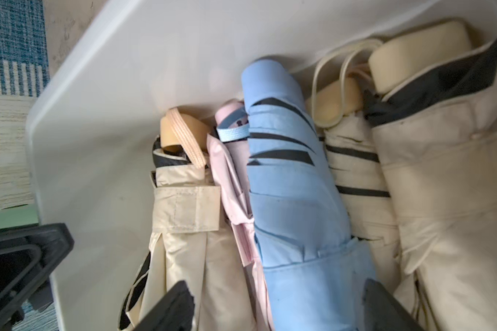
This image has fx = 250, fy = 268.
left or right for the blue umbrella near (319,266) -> right
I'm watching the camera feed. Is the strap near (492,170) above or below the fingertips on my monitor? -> above
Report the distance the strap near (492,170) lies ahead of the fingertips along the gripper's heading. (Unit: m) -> 0.036 m
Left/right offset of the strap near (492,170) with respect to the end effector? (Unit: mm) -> right by 97 mm
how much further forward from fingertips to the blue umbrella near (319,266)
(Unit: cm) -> 2.5 cm
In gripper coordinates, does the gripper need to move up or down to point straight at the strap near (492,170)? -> up
